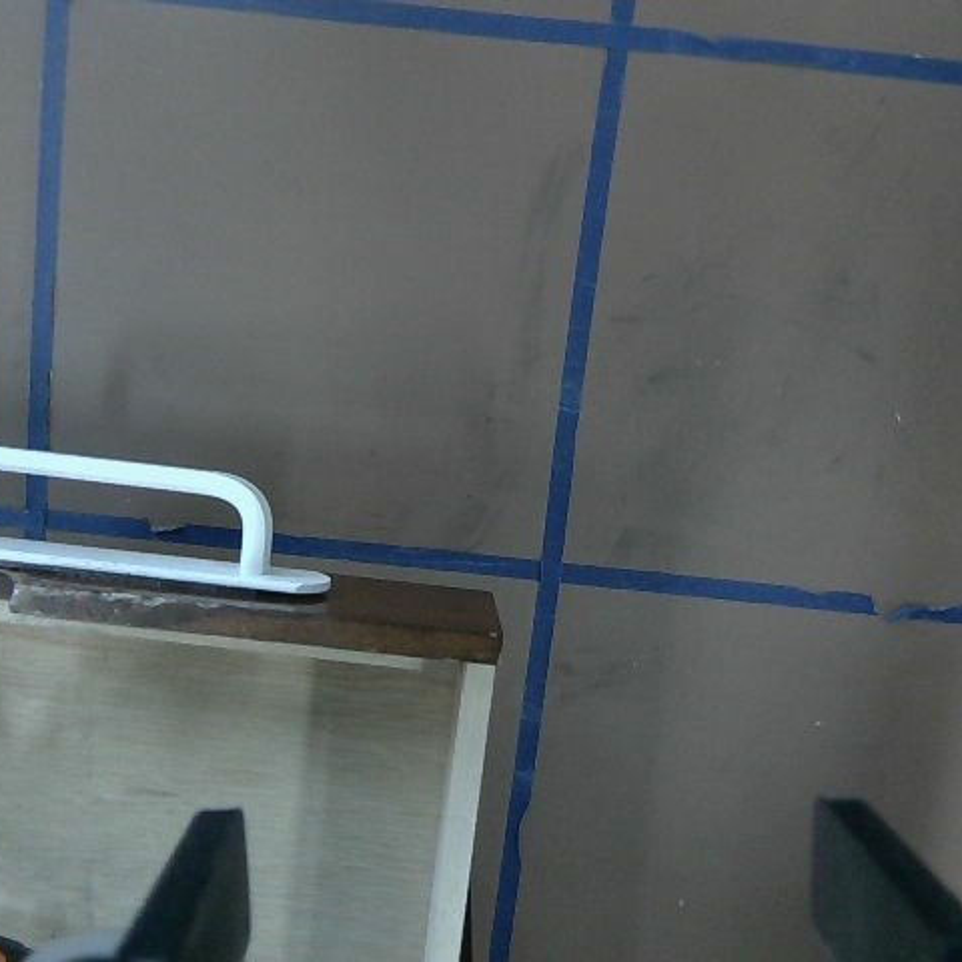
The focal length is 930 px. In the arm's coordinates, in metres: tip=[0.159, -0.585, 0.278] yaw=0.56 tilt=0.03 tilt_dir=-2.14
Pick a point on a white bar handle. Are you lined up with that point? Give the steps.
White bar handle: at (253, 572)
Going straight down, the gripper lands at: (500, 540)
Offset right in the image: about -0.080 m
Offset up in the image: about 0.018 m (measured parallel to the ground, though from here the point appears below the landing spot)
Image right, in the arm's axes = (cos(yaw), sin(yaw)) = (cos(0.56), sin(0.56)) = (0.847, 0.531)
Image up, in the arm's axes = (-sin(yaw), cos(yaw)) = (-0.531, 0.847)
Move = offset right * image right + offset up * image up = -0.080 * (0.847, 0.531) + 0.018 * (-0.531, 0.847) = (-0.077, -0.027) m
New position = tip + move = (0.159, -0.585) + (-0.077, -0.027) = (0.082, -0.612) m
Length of the move = sqrt((-0.077)^2 + (-0.027)^2) = 0.082 m
Lined up (within 0.02 m)? 0.082 >= 0.02, so no
